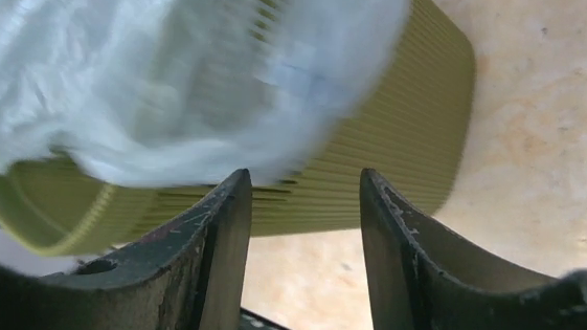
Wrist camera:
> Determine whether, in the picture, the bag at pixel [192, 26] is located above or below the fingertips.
above
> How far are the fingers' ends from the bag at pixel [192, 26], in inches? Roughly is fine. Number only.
3
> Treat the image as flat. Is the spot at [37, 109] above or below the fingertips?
above
